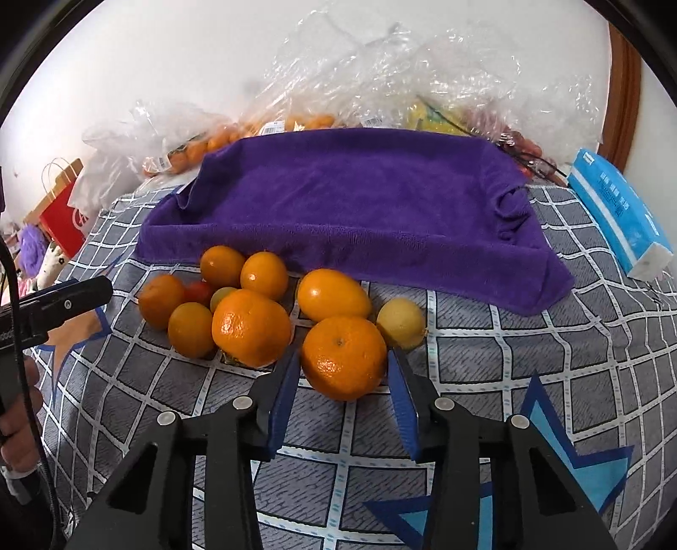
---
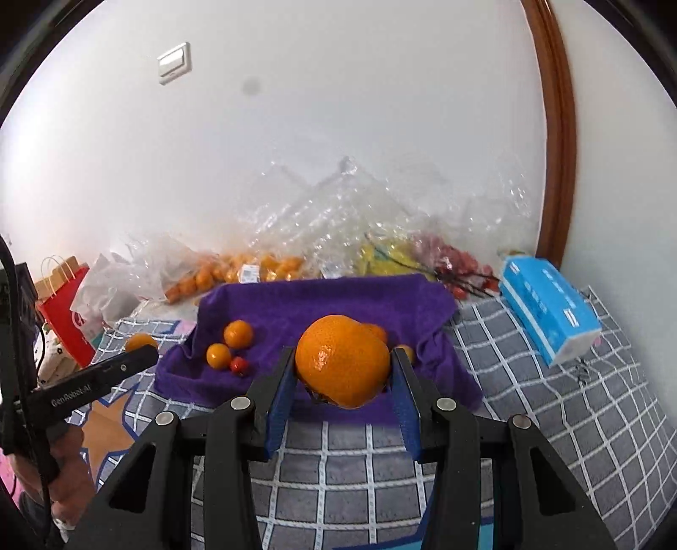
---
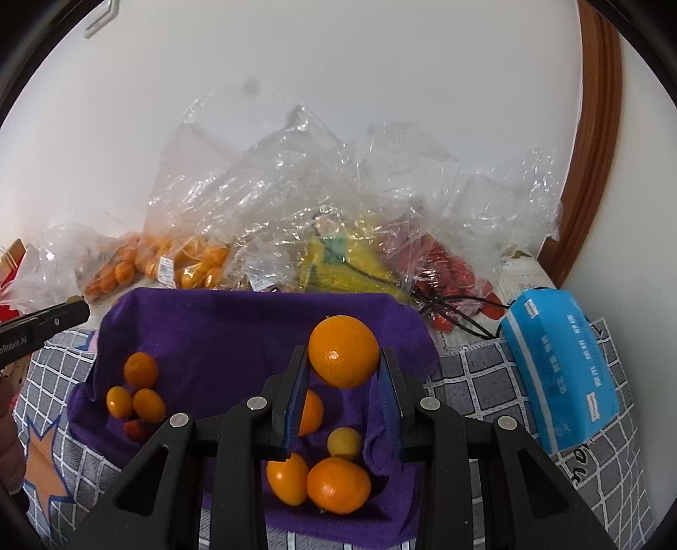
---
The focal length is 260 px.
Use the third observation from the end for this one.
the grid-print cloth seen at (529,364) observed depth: 11.5 cm
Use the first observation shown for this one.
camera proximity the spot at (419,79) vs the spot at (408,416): the spot at (408,416)
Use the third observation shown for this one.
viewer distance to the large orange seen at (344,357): 10.4 cm
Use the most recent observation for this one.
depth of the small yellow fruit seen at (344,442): 16.5 cm
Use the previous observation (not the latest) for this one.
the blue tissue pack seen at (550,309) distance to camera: 23.4 cm
